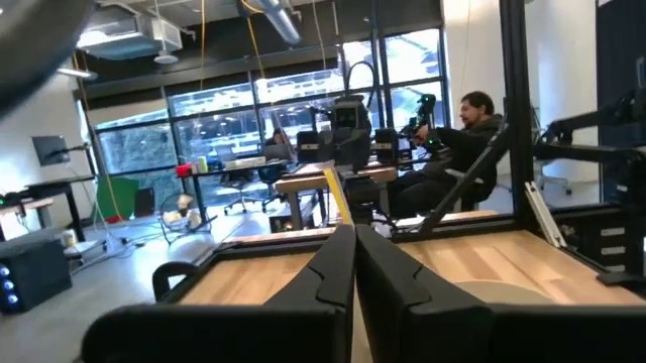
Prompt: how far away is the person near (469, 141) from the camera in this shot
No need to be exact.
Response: 201 cm.

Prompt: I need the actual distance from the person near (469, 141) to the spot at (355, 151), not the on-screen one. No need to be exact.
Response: 165 cm.

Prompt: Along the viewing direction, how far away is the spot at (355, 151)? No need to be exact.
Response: 60 cm.

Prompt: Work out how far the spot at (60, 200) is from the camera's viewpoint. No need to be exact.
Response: 373 cm.

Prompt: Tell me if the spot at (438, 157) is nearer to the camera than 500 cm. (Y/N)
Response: Y.

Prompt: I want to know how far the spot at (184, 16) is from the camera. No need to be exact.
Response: 414 cm.

